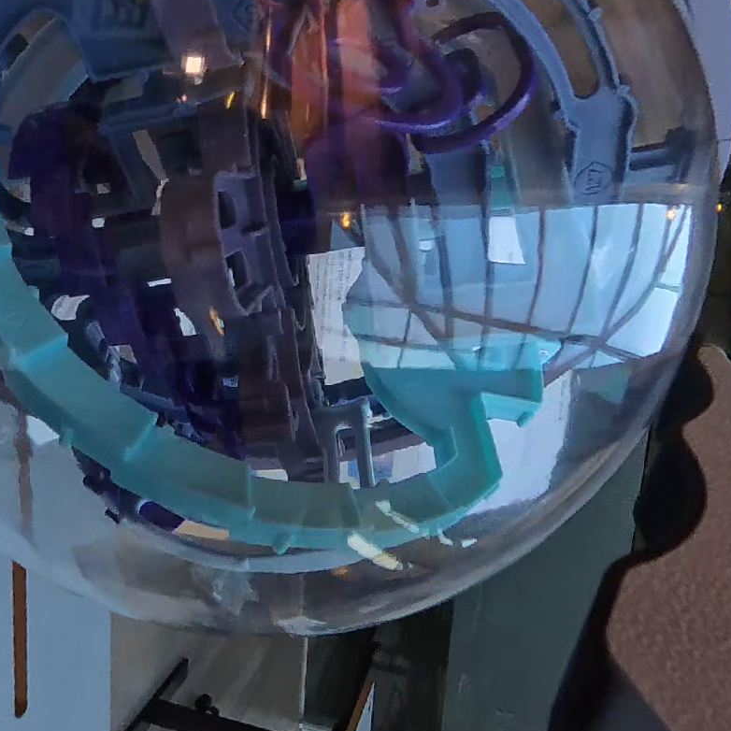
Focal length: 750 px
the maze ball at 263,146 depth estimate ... 9.9 cm
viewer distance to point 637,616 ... 7.7 cm
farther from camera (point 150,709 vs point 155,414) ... point 150,709
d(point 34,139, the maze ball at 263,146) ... 3.2 cm
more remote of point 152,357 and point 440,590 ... point 440,590
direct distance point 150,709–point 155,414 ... 290.3 cm
